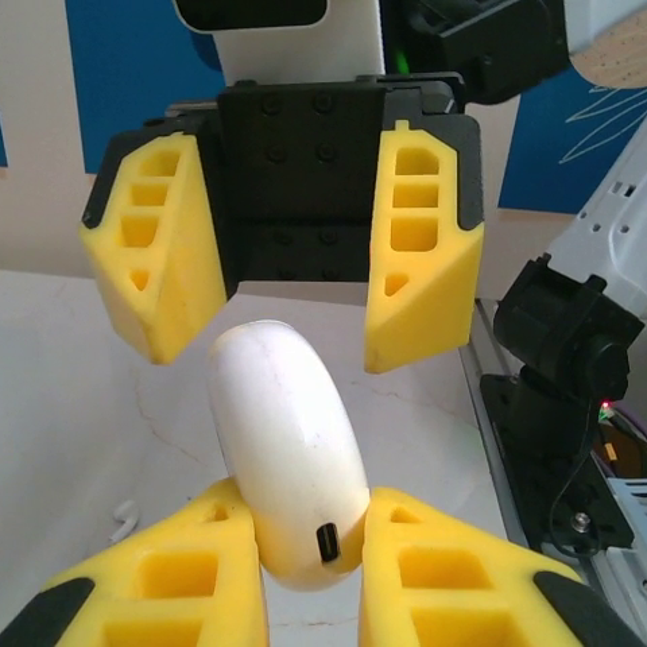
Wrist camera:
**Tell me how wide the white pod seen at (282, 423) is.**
It's about 2.0 cm across.

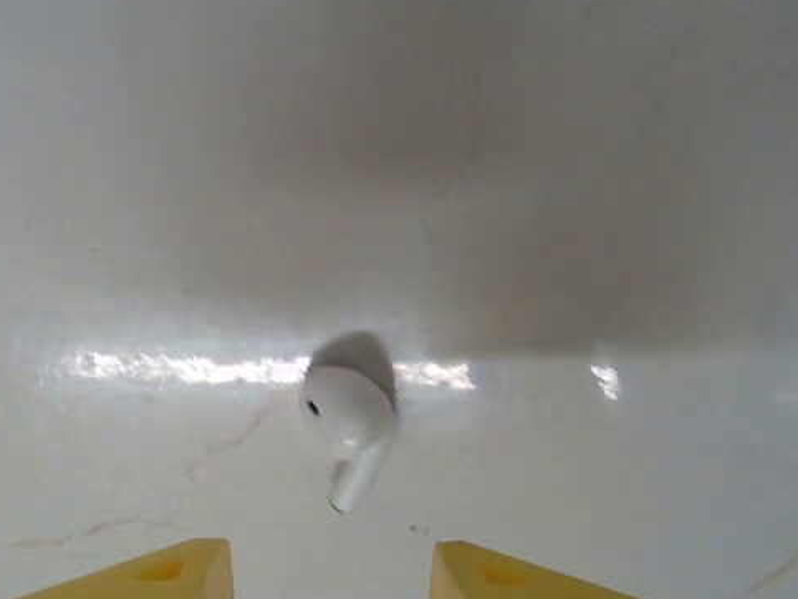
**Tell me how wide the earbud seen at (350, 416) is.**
It's about 1.5 cm across.

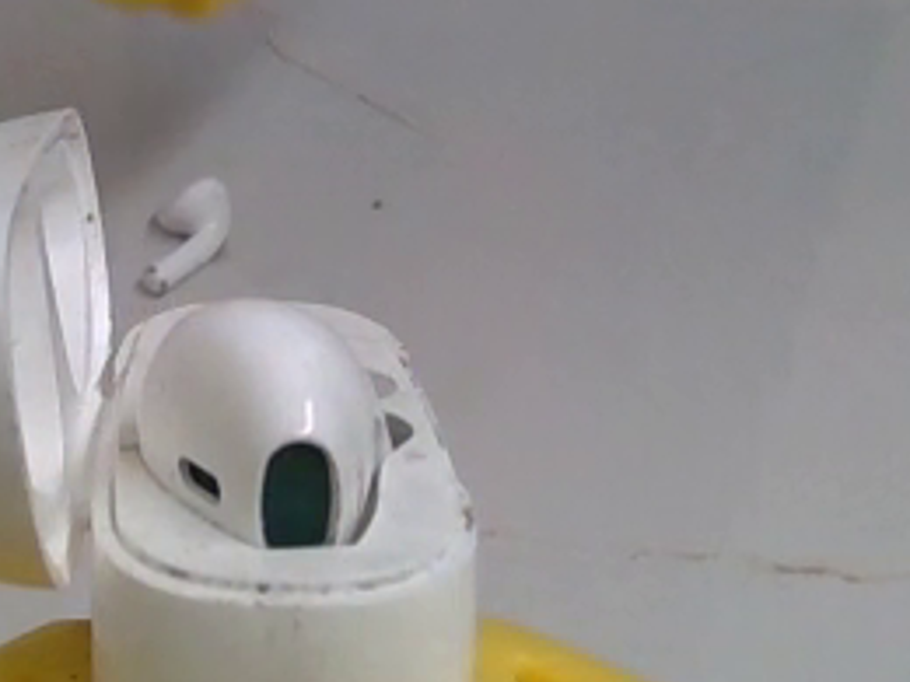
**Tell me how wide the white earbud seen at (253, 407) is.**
It's about 1.3 cm across.

